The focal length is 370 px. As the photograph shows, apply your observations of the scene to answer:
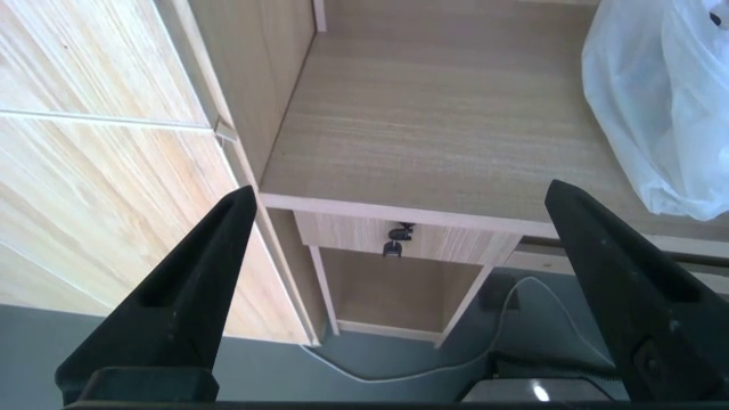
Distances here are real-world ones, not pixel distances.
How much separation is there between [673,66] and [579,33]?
277mm

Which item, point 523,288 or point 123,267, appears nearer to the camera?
point 123,267

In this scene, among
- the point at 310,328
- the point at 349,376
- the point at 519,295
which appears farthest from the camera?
the point at 519,295

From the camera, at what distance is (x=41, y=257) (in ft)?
2.071

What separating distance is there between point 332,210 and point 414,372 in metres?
0.706

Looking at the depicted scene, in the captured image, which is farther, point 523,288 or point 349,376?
point 523,288

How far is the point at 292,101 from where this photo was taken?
19.78 inches

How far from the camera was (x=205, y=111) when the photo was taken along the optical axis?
12.25 inches

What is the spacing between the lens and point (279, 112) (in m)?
0.466

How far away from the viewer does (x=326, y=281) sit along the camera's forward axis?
70.4 cm

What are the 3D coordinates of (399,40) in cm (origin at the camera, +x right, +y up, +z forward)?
(6.0, 27.0, 58.4)

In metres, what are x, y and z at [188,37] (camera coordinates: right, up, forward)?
(-0.123, 0.127, 0.270)

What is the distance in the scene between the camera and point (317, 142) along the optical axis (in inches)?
18.20

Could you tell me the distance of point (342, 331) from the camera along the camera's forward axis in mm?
1030

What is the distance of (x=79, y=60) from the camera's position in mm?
279

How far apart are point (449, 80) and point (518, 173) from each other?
17.9 cm

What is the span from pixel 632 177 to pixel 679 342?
415mm
